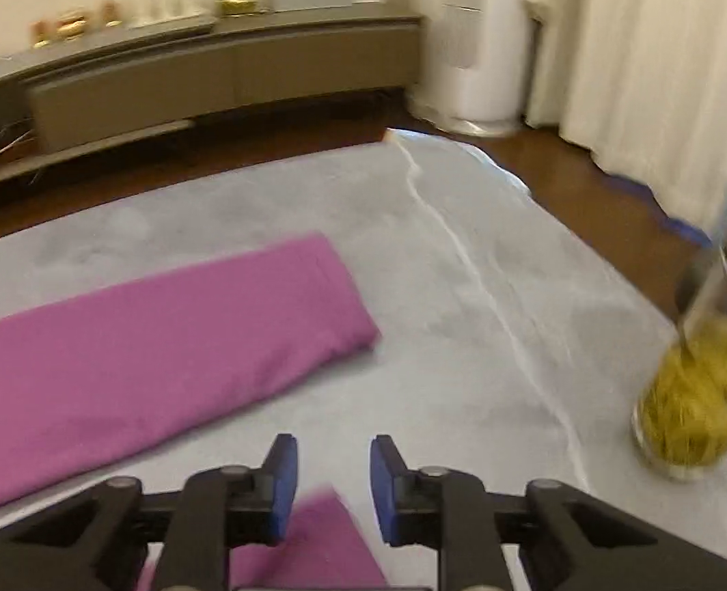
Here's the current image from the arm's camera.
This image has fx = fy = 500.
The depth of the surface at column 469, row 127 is 1.7 metres.
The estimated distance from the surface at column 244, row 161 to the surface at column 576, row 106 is 1.2 metres.
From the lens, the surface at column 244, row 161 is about 1.5 metres away.
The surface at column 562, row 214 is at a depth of 1.4 metres.
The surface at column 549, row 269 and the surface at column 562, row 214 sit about 1.1 metres from each other.
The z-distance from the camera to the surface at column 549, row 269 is 0.4 metres.
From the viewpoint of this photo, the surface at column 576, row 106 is 1.6 metres away.
